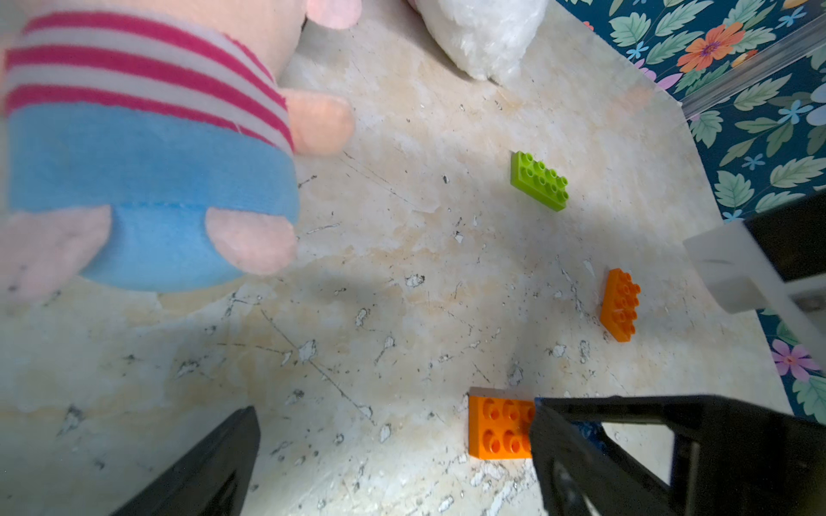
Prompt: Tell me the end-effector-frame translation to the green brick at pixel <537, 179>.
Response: right: 12.8 centimetres, then up: 3.0 centimetres, then forward: 20.3 centimetres

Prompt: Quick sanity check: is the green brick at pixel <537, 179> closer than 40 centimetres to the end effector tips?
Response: yes

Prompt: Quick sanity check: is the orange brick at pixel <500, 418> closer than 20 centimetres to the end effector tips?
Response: yes

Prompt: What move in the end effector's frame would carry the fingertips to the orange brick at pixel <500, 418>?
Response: right: 6.3 centimetres, then down: 7.3 centimetres, then forward: 5.4 centimetres

